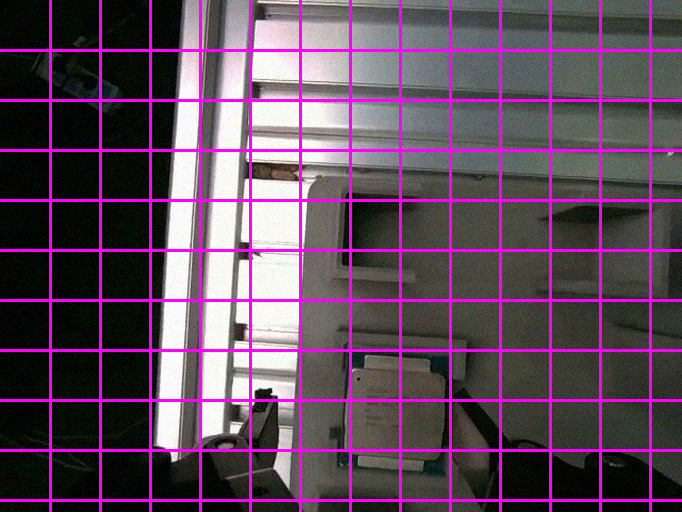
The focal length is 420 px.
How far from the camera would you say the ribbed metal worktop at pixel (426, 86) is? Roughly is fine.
Approx. 20 centimetres
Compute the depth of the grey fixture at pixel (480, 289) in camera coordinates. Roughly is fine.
Approx. 20 centimetres
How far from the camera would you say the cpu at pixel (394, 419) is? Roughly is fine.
Approx. 18 centimetres
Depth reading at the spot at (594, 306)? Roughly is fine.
Approx. 19 centimetres
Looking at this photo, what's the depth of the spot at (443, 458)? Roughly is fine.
Approx. 18 centimetres
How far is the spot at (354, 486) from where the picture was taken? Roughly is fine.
Approx. 19 centimetres
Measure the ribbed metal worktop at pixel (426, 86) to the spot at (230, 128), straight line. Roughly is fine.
Approx. 10 centimetres
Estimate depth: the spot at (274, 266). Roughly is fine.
Approx. 21 centimetres
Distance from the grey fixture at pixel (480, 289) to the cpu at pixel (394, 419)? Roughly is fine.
Approx. 7 centimetres
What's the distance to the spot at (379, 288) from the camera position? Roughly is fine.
Approx. 20 centimetres
